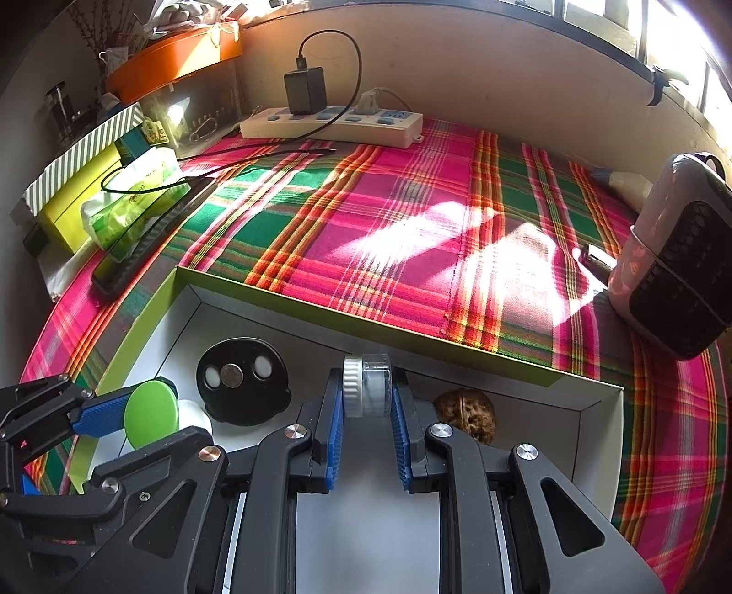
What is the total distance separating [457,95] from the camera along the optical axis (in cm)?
30.6

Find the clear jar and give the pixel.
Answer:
(368, 386)

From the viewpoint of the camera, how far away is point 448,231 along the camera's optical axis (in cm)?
19.3

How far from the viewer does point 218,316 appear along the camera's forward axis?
157 mm

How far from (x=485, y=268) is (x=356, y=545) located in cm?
17.3

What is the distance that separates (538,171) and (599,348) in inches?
9.31

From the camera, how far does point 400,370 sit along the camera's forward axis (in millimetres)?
117

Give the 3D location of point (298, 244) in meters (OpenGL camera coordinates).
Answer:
(-0.045, 0.043, -0.189)

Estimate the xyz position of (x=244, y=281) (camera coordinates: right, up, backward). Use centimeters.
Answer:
(-7.8, 1.6, -17.3)

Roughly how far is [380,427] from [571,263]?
0.180 meters

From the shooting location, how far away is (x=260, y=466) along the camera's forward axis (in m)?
0.062

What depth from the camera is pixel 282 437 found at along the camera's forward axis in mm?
75

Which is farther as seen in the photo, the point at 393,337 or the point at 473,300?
the point at 473,300

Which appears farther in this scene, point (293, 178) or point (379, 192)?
point (293, 178)

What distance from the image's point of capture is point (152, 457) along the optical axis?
2.68 inches

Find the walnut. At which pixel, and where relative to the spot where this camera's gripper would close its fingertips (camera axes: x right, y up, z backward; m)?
(465, 414), offset (0.038, -0.005, 0.031)

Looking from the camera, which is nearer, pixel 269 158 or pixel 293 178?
pixel 293 178

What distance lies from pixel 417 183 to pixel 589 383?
0.206 metres

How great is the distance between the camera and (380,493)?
102 millimetres
